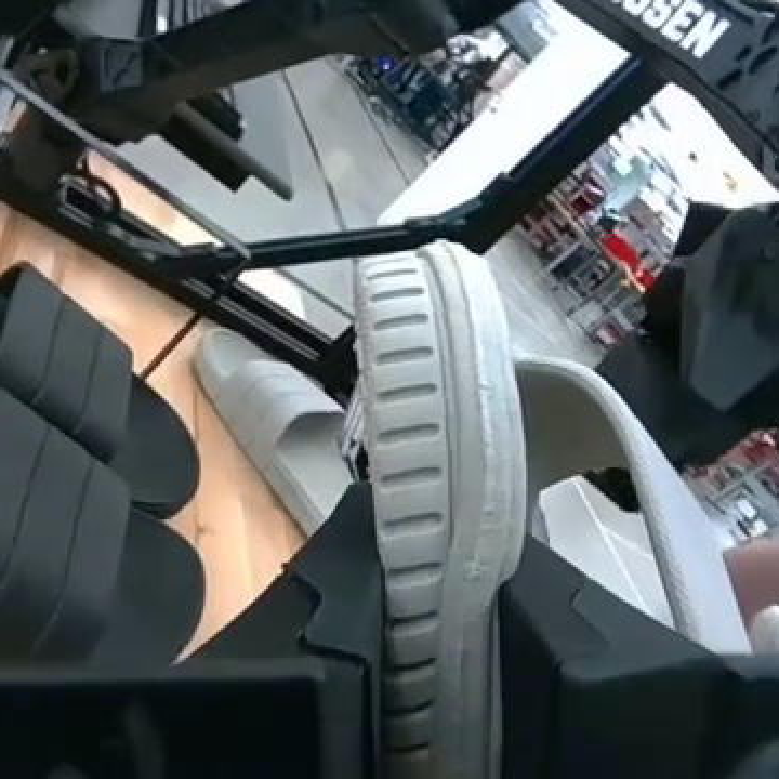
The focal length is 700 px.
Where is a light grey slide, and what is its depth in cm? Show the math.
Location: (282, 418)
Endpoints: (240, 447), (318, 389)
Size in pixels = √((318 - 240)² + (447 - 389)²) = 97 px
Physical size ≈ 8.9 cm
Distance = focal length × physical size / size in pixels = 700 × 8.9 / 97 = 64.2 cm
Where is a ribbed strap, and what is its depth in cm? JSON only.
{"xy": [18, 583], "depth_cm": 25.8}
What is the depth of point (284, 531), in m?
0.567
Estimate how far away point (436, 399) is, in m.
0.086
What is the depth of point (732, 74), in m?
0.322
